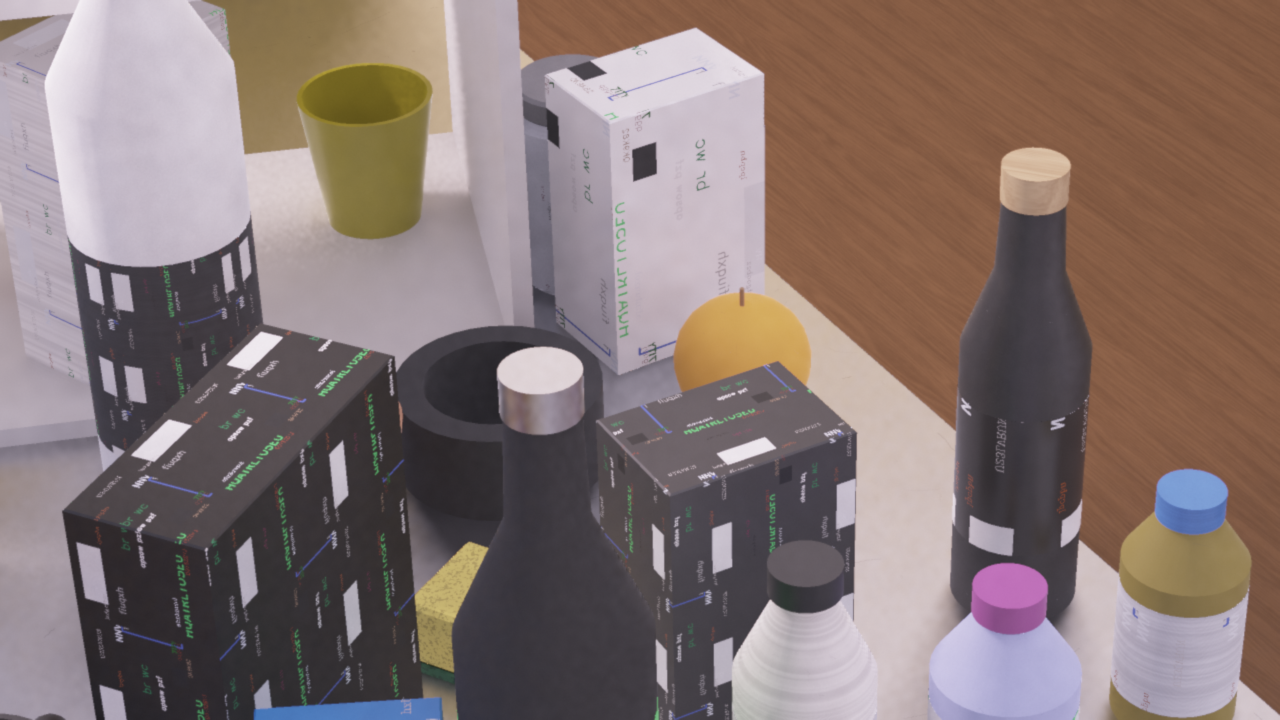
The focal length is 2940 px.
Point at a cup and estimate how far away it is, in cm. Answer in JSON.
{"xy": [368, 145], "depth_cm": 163.3}
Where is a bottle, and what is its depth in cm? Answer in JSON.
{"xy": [1180, 607], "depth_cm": 127.0}
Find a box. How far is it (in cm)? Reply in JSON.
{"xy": [721, 515], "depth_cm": 123.0}
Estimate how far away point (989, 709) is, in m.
1.181
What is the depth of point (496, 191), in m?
1.553
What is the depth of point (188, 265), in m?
1.382
